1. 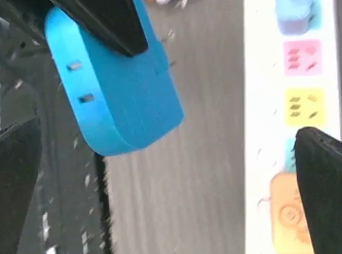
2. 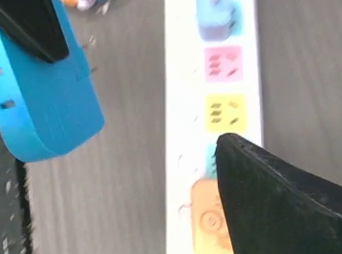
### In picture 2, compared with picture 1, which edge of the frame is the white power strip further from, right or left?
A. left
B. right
B

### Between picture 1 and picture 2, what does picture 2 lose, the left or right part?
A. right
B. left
B

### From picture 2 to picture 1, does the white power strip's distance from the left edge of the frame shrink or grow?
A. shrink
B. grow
B

